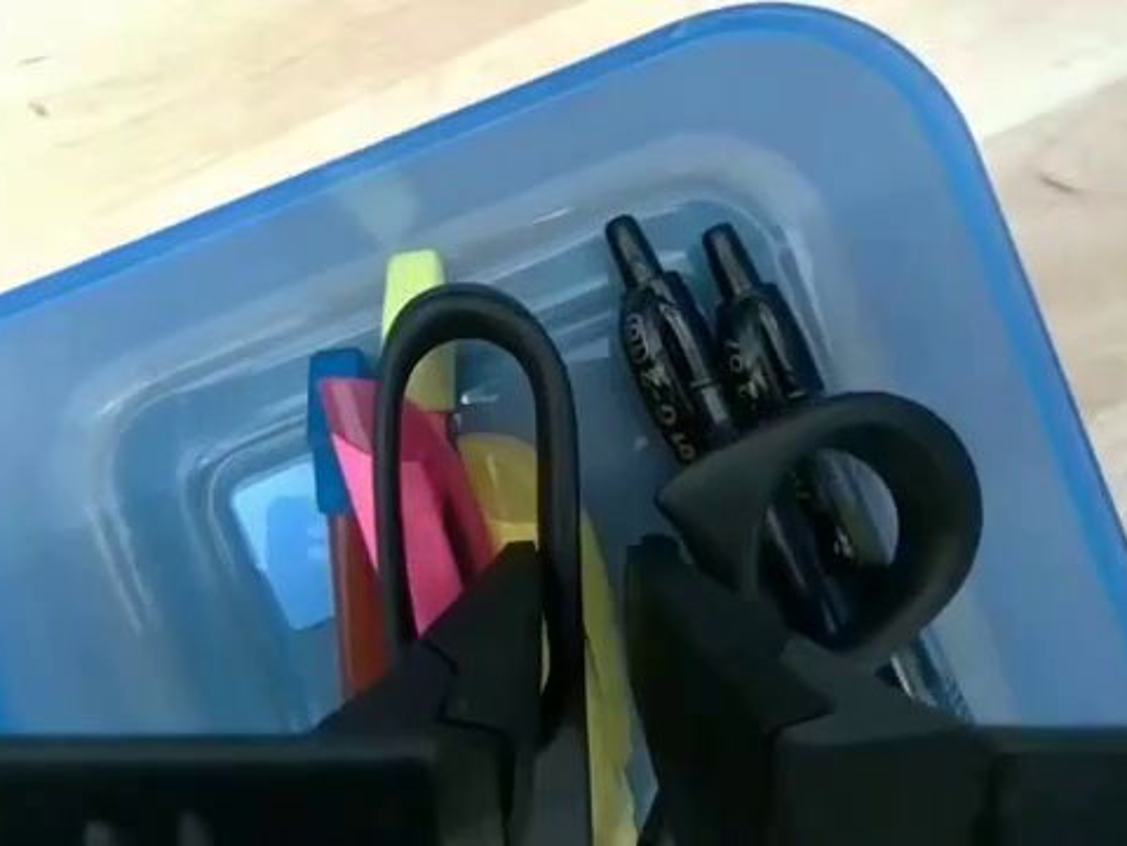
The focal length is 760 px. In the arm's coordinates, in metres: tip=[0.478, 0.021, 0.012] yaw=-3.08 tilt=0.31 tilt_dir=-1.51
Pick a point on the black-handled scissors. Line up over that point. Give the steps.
Black-handled scissors: at (552, 447)
Where the gripper would land: (572, 564)
Offset right in the picture ≈ -0.003 m
Offset up in the picture ≈ 0.017 m
Picture right, in the arm's axes = (cos(yaw), sin(yaw)) = (cos(-3.08), sin(-3.08)) = (-0.998, -0.062)
Picture up, in the arm's axes = (-sin(yaw), cos(yaw)) = (0.062, -0.998)
Move = offset right × picture right + offset up × picture up = -0.003 × (-0.998, -0.062) + 0.017 × (0.062, -0.998) = (0.004, -0.017) m
Target = tip + move = (0.478, 0.021) + (0.004, -0.017) = (0.482, 0.004) m
Distance to move = √(0.004² + (-0.017)²) = 0.017 m
Lined up before moving (within 0.02 m)? 0.017 < 0.02, so yes
